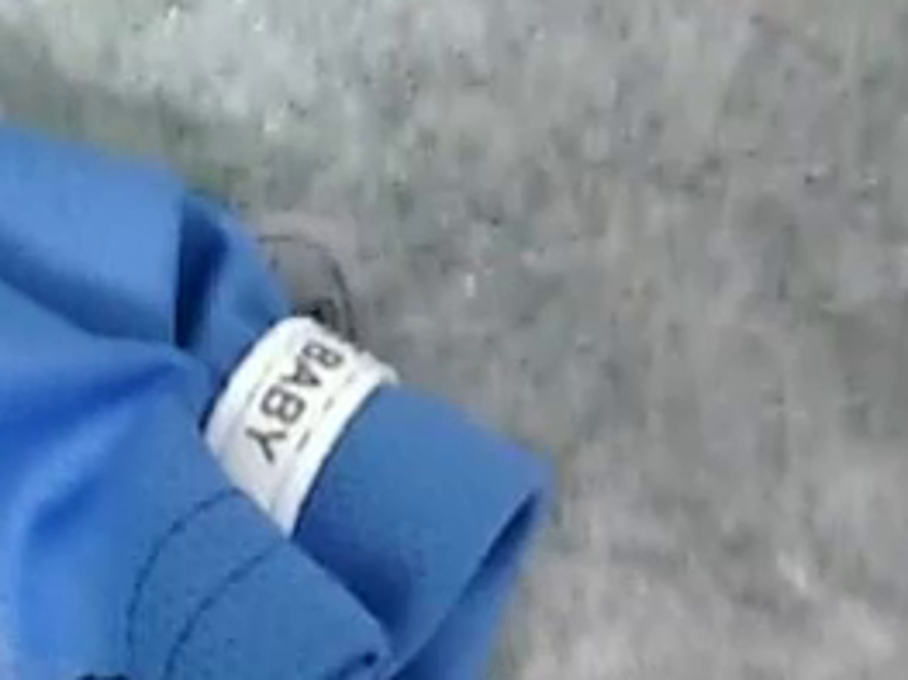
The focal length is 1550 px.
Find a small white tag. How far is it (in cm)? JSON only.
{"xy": [302, 384], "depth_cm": 13.3}
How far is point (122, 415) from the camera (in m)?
0.133
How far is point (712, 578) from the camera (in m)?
0.158
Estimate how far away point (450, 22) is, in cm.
14.2
